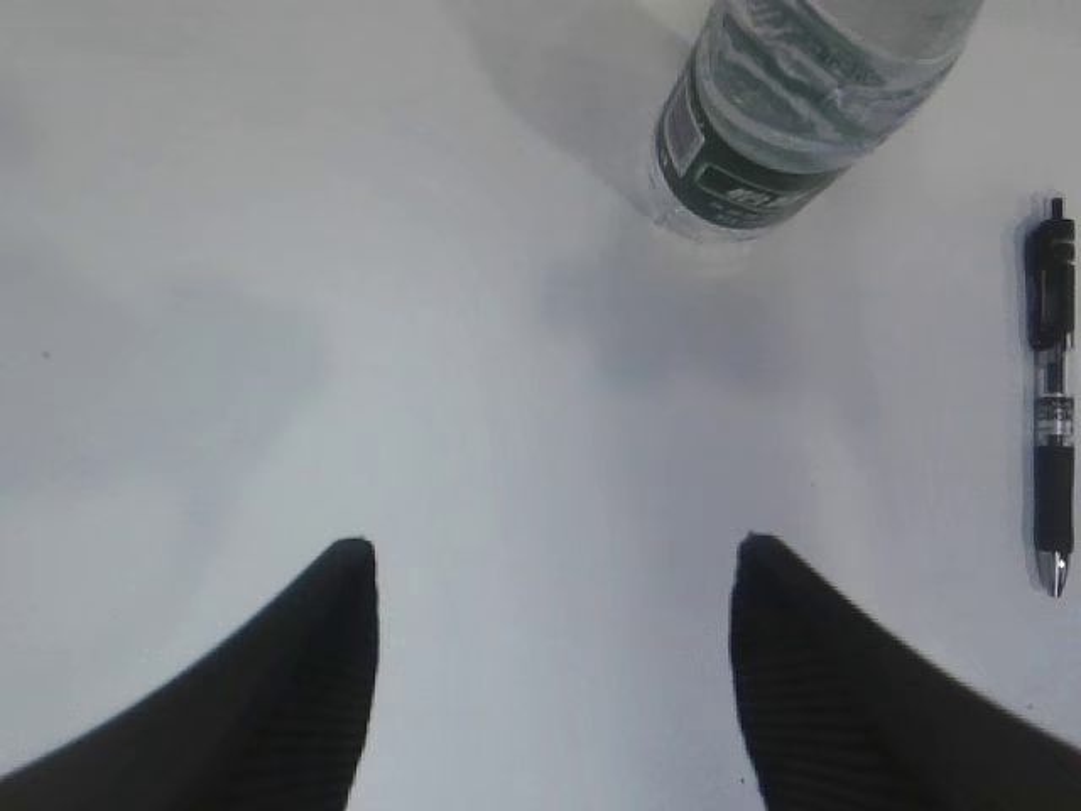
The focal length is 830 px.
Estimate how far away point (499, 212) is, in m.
0.291
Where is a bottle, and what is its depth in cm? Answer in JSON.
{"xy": [794, 88], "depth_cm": 19.1}
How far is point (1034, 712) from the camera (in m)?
0.286
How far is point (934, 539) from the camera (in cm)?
28.9
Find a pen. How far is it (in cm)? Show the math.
Location: (1053, 254)
Opposite edges: (1050, 213), (1050, 593)
Apparent size = 593 - 213 = 380 px
Real size: about 13.3 cm
Depth = focal length * real size / apparent size = 830 * 13.3 / 380 = 29.1 cm
